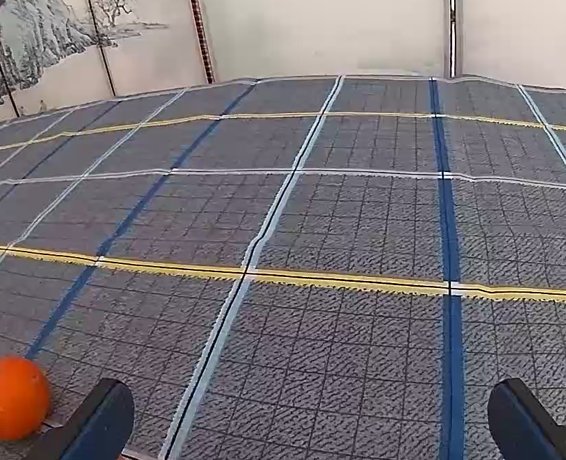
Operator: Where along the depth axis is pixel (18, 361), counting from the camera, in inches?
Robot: 6.2 inches
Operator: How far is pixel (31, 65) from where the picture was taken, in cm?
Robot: 118.0 centimeters
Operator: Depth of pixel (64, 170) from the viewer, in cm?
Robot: 39.0 centimeters
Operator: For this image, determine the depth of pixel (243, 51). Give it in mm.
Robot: 811 millimeters
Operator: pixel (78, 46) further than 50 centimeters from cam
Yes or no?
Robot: yes
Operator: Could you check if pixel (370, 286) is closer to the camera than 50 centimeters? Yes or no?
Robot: yes
